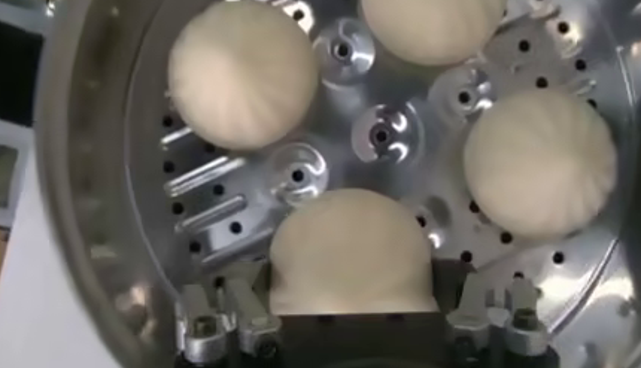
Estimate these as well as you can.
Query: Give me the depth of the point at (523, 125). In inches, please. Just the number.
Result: 9.1
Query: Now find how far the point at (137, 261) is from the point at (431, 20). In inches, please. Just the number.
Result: 7.3
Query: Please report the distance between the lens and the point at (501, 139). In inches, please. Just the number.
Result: 9.3
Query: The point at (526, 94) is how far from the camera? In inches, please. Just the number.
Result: 9.4
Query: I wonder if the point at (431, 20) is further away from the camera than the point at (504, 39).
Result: No.
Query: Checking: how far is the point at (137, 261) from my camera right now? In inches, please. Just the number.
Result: 9.8
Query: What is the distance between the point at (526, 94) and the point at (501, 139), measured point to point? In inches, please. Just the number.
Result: 1.0
